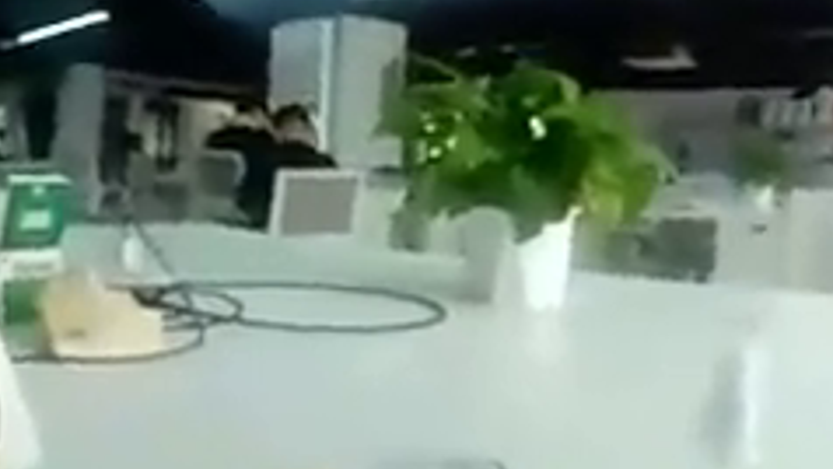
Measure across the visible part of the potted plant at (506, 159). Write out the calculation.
True size ≈ 27.8 cm
Edges: (413, 78), (574, 219)
Size in pixels = √((574 − 413)² + (219 − 78)²) = 214 px
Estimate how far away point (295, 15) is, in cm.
560.9
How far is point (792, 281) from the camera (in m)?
1.168
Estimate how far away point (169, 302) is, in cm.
84.0
